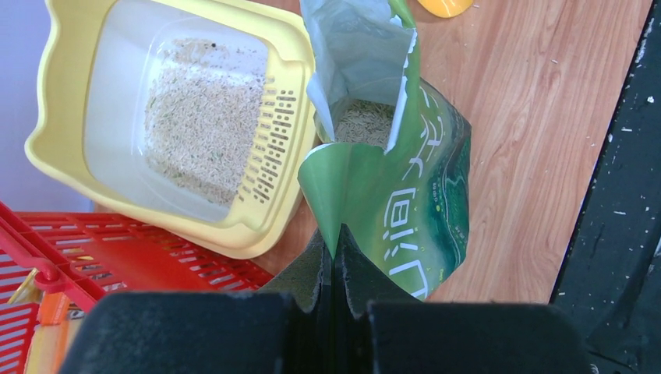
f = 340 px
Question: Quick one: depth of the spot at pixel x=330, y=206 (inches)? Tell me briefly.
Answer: Close to 5 in.

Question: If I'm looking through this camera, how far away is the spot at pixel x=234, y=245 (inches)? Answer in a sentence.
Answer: I'd say 15 in.

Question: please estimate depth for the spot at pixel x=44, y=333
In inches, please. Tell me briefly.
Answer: 15 in or so.

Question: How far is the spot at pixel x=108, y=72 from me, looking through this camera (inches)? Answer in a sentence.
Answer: The camera is 19 in from the spot at pixel x=108, y=72.

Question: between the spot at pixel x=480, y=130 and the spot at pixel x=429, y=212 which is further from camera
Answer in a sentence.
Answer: That's the spot at pixel x=480, y=130.

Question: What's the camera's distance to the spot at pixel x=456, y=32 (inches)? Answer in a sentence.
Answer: Its depth is about 14 in.

